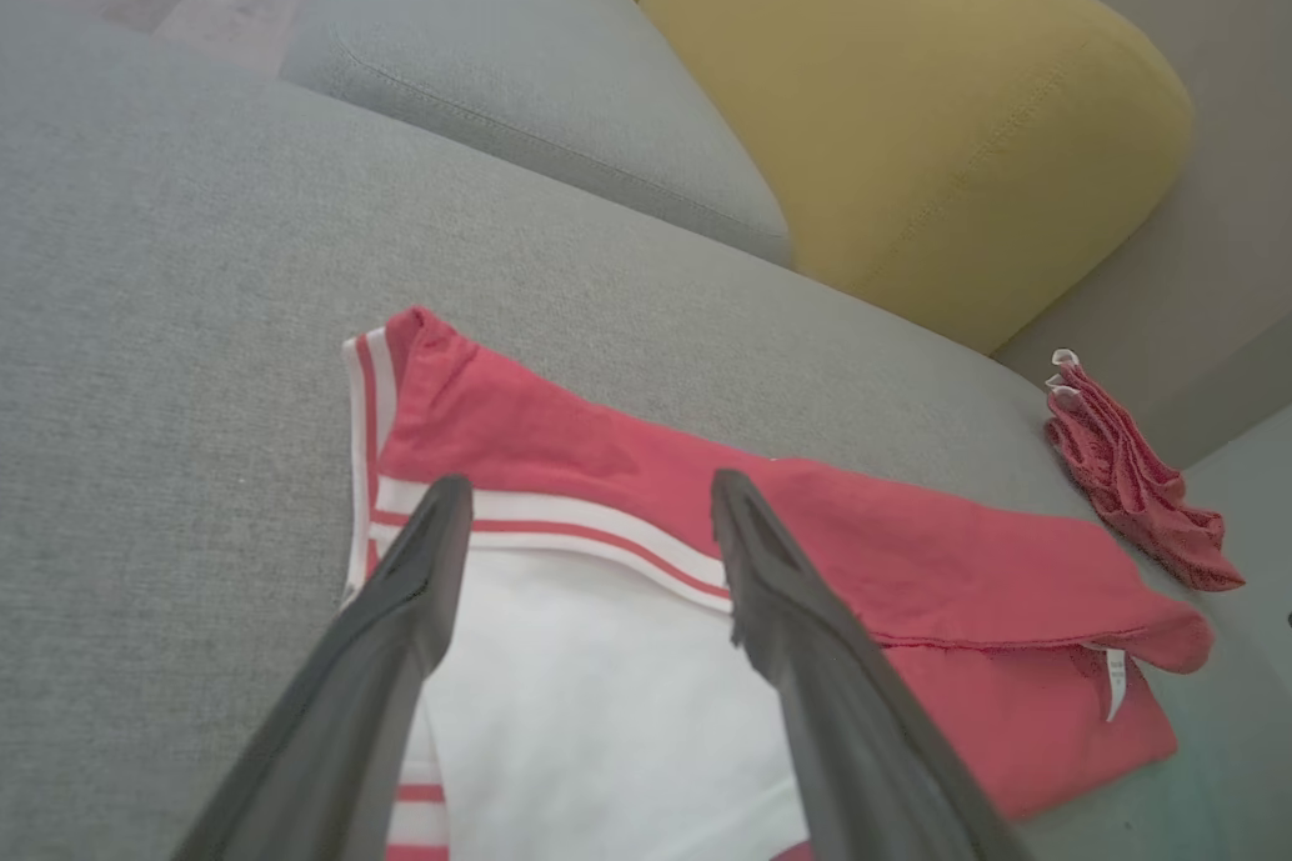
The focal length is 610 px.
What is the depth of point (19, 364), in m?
0.165
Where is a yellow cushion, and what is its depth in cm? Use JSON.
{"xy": [957, 113], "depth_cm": 61.9}
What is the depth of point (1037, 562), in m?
0.305
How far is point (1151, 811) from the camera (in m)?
0.283
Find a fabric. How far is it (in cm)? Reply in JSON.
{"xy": [507, 53], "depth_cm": 58.5}
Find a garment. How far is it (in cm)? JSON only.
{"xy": [1135, 487], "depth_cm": 43.4}
